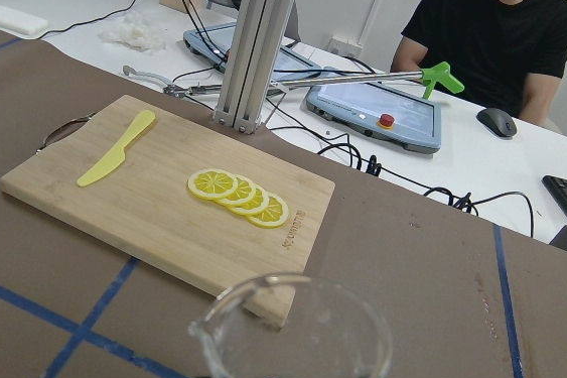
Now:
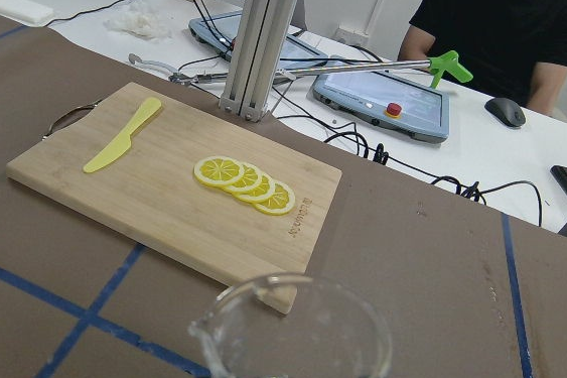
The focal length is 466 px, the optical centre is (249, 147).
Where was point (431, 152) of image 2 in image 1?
[423, 163]
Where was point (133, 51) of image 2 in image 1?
[127, 63]
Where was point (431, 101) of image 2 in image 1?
[423, 112]
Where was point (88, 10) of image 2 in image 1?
[82, 22]
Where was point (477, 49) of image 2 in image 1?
[469, 60]
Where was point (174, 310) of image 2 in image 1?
[168, 325]
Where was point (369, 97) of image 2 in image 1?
[362, 108]
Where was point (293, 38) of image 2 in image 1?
[287, 50]
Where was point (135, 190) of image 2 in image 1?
[129, 203]
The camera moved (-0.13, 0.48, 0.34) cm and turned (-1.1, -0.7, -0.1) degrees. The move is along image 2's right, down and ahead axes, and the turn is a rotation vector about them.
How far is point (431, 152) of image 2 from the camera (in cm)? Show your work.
Match in image 1: (423, 163)
Lens distortion: small
Corrected for the turn = (423, 163) rotated by (1.1, 0.7, 0.1) degrees = (429, 154)
Parallax in x = 429 - 431 = -2 px, too small to triangulate
Estimated depth ~ 94.8 cm
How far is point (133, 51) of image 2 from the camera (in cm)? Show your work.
Match in image 1: (127, 63)
Lens distortion: small
Corrected for the turn = (127, 63) rotated by (1.1, 0.7, 0.1) degrees = (133, 54)
Parallax in y = 54 - 51 = 3 px, too small to triangulate
Estimated depth ~ 100.7 cm
